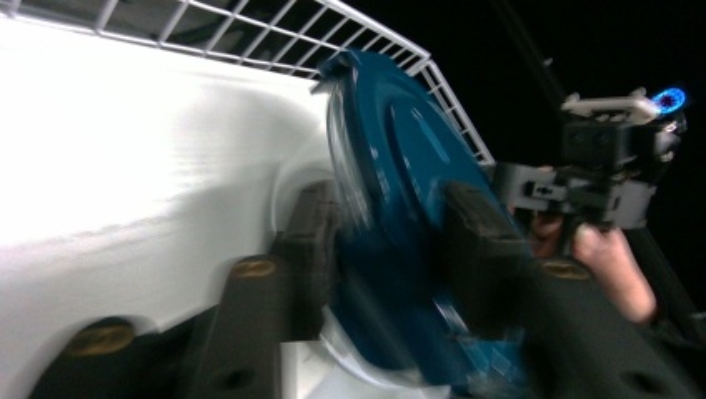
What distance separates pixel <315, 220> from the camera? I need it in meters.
around 0.090 meters

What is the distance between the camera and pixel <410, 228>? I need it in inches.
around 3.9 inches

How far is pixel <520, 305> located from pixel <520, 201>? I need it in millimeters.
around 146 millimeters

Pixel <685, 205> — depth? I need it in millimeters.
around 952 millimeters

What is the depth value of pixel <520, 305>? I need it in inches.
around 2.9 inches

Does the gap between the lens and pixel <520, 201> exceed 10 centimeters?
yes

